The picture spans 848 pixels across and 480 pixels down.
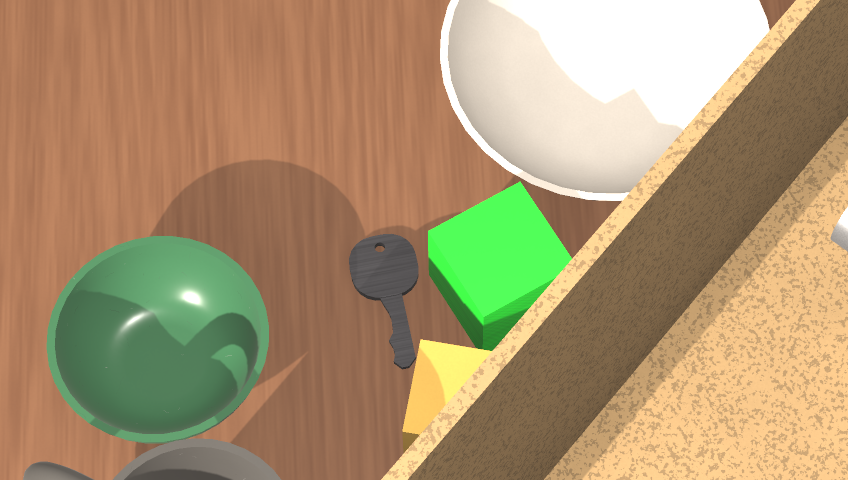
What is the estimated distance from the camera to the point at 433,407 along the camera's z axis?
2.801 ft

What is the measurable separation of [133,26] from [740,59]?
0.240 m

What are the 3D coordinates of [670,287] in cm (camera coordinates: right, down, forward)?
(8.7, 1.7, 85.5)

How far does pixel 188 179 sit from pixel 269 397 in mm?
96

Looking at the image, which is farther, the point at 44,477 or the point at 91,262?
the point at 91,262

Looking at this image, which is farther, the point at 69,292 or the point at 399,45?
the point at 399,45

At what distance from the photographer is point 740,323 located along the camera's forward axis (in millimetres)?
904

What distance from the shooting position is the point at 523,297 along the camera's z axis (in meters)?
0.872

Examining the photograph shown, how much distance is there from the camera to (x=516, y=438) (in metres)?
0.796

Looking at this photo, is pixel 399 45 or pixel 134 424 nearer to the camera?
pixel 134 424

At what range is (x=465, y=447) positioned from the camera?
742mm

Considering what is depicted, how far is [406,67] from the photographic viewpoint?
95.4 centimetres

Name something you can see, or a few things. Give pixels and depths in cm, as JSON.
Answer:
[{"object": "cube", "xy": [495, 263], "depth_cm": 87.6}, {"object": "bowl", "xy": [158, 339], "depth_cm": 90.3}]

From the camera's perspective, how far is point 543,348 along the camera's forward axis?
2.451 feet

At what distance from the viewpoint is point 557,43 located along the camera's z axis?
0.953 metres

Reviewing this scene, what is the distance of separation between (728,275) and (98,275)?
23.6cm

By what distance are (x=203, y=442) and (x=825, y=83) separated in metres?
0.255

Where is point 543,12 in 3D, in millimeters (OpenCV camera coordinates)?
(47, -90, 957)
